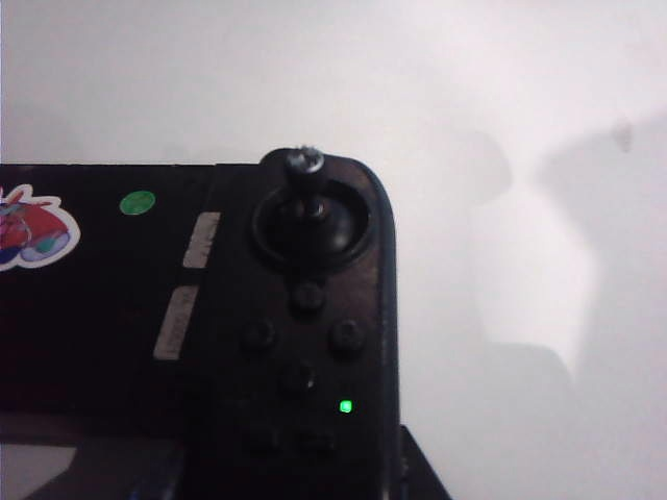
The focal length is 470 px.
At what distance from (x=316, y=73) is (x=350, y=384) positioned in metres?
0.159

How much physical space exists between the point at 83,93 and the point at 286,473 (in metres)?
0.198

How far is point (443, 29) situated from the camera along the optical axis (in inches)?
8.72

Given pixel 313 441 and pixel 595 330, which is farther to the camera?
pixel 595 330

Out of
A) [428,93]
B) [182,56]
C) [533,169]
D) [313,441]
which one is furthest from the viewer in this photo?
[182,56]

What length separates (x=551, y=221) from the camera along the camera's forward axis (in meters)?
0.158

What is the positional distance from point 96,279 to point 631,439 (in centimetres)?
14.2

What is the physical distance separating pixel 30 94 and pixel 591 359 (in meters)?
0.244

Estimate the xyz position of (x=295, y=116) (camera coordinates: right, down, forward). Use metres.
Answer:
(-0.018, -0.054, 0.195)

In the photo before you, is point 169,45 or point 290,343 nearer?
point 290,343

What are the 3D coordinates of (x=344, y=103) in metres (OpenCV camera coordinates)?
(0.002, -0.060, 0.198)

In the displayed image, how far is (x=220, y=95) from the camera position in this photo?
0.672ft

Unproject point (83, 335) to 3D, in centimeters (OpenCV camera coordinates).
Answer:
(-6.1, 2.1, 11.3)

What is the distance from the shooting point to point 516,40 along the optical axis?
213 millimetres

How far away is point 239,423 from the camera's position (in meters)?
0.087

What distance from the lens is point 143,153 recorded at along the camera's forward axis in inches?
7.39

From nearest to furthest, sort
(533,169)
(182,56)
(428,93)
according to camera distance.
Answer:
(533,169)
(428,93)
(182,56)

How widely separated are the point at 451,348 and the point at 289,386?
0.208ft

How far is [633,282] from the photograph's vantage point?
14.4 cm

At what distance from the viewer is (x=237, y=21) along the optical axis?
23.5cm

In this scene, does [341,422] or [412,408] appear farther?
[412,408]

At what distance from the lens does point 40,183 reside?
0.483 feet

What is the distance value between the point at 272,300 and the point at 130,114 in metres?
0.141
